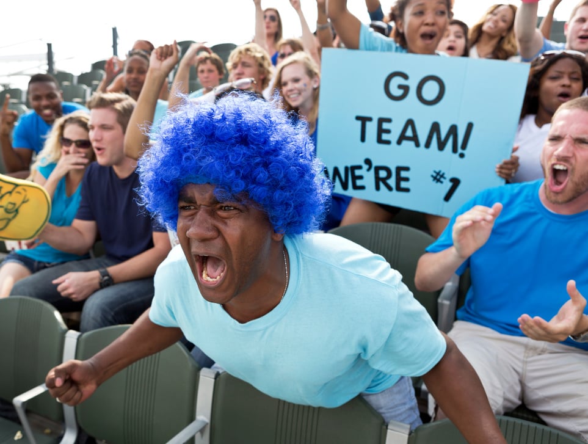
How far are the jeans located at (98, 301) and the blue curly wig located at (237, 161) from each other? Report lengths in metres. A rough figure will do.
1.06 metres
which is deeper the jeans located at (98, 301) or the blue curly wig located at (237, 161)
The jeans
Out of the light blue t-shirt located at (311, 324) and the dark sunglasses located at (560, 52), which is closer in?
The light blue t-shirt
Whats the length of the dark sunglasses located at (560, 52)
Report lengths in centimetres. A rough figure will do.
14 centimetres
